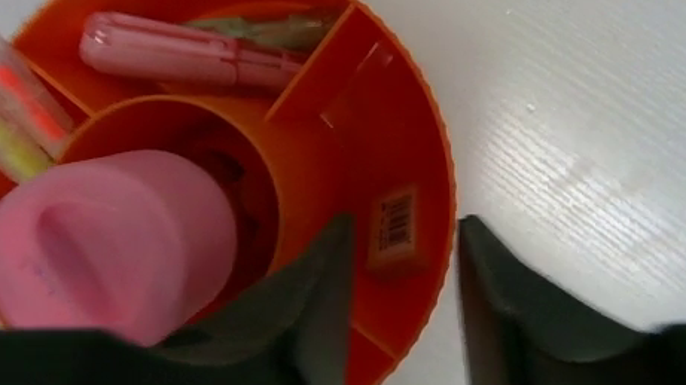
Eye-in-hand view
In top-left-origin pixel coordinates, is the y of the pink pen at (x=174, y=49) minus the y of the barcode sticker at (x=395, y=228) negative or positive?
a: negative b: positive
a
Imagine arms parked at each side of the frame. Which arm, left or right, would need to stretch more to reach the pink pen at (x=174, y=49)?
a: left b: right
b
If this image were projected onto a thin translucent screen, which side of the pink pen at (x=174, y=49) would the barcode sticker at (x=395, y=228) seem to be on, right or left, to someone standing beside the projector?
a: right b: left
a
